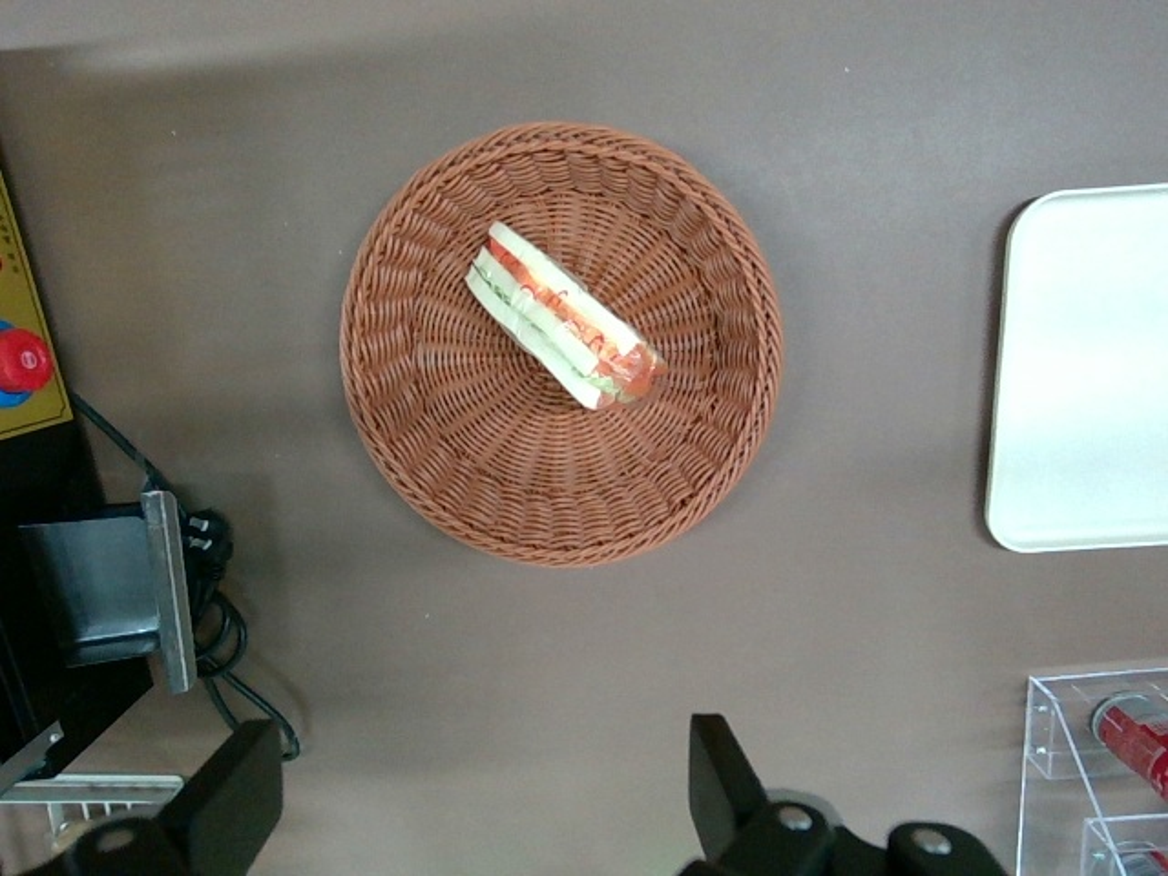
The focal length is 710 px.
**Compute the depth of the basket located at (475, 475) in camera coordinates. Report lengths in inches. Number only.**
20.6

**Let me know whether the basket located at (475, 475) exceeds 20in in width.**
no

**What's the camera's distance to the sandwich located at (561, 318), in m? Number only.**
0.412

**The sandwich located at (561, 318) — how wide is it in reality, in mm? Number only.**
50

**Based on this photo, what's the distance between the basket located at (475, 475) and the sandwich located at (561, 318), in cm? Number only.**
16.2

